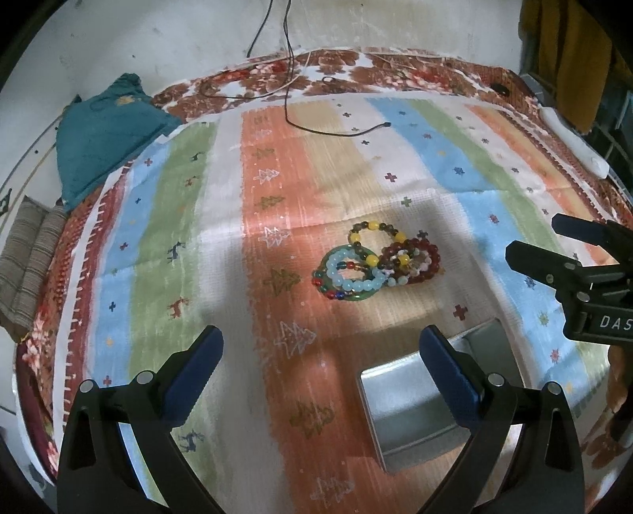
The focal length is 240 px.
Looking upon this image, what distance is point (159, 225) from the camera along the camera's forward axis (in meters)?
0.33

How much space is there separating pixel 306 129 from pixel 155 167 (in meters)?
0.34

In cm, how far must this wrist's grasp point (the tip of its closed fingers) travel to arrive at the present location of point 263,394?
12.9

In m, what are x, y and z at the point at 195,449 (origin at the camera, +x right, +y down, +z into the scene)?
(-0.128, 0.193, 0.168)

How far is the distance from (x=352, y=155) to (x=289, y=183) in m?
0.13

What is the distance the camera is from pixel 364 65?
62.2 centimetres

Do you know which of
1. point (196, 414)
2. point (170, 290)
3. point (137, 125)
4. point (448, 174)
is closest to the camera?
point (196, 414)

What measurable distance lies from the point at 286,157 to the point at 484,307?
37.9 centimetres

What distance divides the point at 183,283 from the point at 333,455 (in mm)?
260

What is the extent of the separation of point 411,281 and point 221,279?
225mm

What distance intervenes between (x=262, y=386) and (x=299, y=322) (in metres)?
0.08

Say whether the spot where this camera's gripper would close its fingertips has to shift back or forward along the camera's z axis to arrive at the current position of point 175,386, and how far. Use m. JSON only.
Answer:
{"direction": "back", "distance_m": 0.065}

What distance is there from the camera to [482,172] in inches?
14.50

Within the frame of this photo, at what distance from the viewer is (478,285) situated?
10.15 inches

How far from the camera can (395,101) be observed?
1.714 ft

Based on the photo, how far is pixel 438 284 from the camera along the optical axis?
266mm

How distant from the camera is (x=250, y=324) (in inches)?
9.58

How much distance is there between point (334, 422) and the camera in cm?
19.1

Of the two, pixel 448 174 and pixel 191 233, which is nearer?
pixel 191 233

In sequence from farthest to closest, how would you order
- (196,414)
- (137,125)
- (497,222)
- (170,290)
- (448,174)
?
1. (137,125)
2. (448,174)
3. (497,222)
4. (170,290)
5. (196,414)

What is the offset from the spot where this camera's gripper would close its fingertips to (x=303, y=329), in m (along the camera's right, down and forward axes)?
(-0.017, 0.035, 0.109)

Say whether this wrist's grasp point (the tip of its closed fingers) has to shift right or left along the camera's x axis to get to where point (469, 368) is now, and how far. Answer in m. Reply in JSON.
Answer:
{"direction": "right", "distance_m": 0.056}

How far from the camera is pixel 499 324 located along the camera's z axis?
6.76 inches

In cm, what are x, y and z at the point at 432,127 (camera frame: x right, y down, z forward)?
(25.5, -30.4, 45.2)

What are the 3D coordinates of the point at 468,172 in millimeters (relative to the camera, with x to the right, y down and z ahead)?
(269, -162, 365)

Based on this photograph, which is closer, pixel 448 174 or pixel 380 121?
pixel 448 174

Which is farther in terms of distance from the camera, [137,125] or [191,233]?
[137,125]
